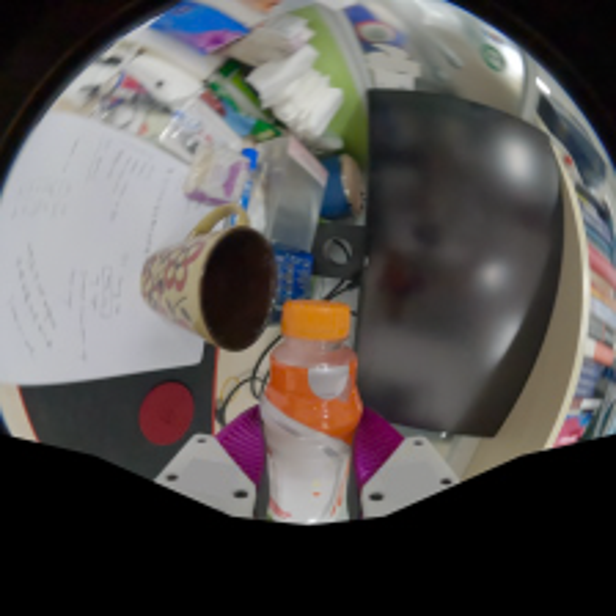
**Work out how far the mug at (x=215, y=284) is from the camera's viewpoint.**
About 0.218 m

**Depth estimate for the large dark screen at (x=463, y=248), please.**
About 0.269 m

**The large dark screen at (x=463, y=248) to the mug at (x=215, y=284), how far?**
About 0.307 m

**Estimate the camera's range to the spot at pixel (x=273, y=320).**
About 0.415 m

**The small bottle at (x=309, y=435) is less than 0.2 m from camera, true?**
Yes

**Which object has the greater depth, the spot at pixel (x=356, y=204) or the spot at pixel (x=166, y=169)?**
The spot at pixel (x=356, y=204)

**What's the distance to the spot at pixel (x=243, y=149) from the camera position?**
About 0.245 m

